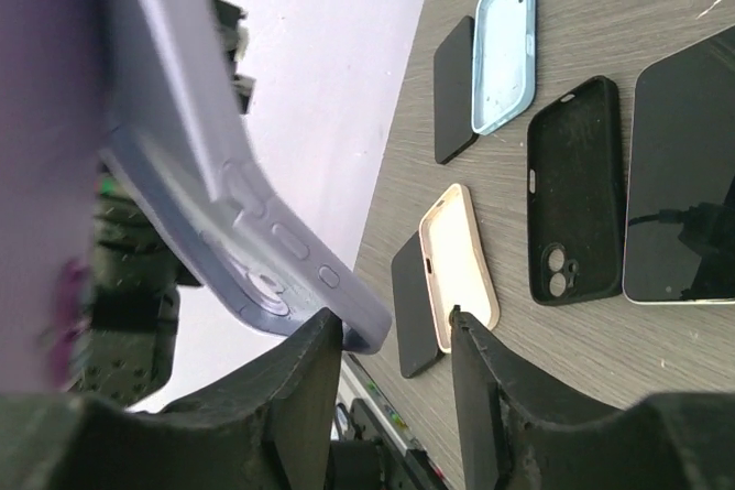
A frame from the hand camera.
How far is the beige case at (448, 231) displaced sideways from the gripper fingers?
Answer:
4.5 centimetres right
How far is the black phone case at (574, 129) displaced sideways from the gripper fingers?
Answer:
12.4 centimetres right
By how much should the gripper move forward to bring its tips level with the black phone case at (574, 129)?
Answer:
20.7 centimetres
